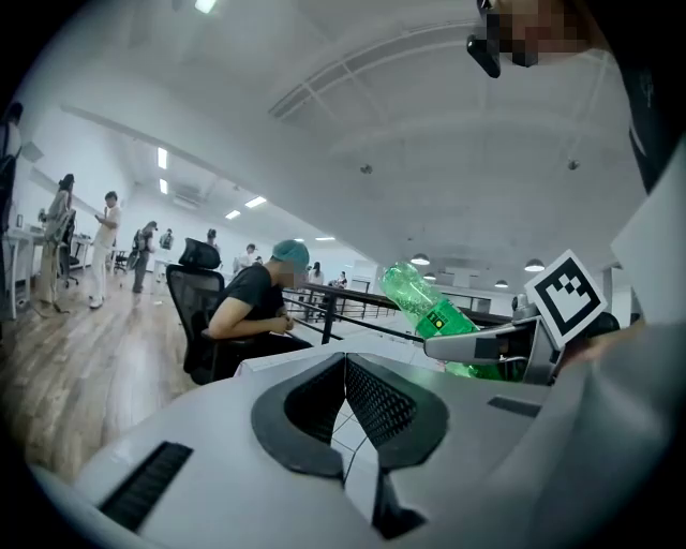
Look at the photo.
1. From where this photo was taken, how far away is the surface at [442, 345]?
15 centimeters.
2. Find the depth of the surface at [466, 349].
13 centimeters.
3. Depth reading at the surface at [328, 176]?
291 centimeters.
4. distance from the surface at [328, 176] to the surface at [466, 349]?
346 centimeters.
